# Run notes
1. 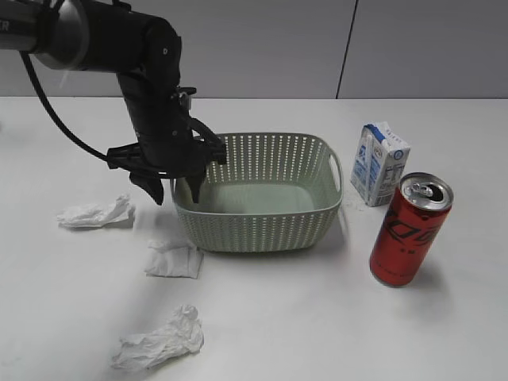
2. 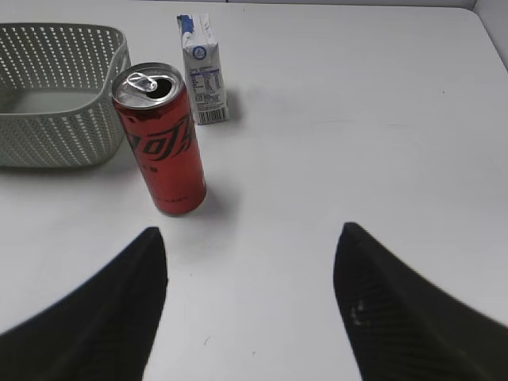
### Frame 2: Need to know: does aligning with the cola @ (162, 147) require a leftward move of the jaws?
yes

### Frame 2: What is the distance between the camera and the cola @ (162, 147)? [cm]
30.7 centimeters

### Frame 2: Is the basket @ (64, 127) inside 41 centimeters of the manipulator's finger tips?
yes

